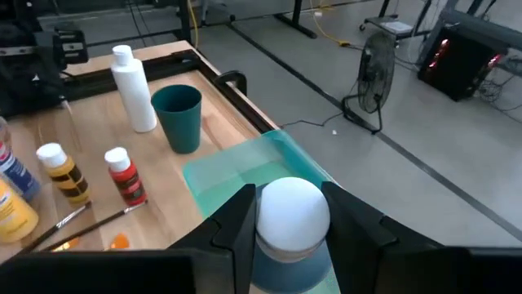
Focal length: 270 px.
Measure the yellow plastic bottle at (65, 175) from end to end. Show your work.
Actual size ≈ 10.1 cm
Endpoints: (45, 144), (83, 201)
Size in the image = sqrt((83 - 45)^2 + (201 - 144)^2) = 69 px
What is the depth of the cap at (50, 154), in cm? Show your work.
Actual size ≈ 3.3 cm
Endpoints: (44, 145), (58, 166)
Size in the image = sqrt((58 - 44)^2 + (166 - 145)^2) = 25 px
Distance = focal length * actual size / size in the image = 270 * 3.3 / 25 = 35.6 cm
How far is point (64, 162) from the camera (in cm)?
35.7
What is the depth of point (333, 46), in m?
2.97
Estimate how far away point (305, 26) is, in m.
3.31
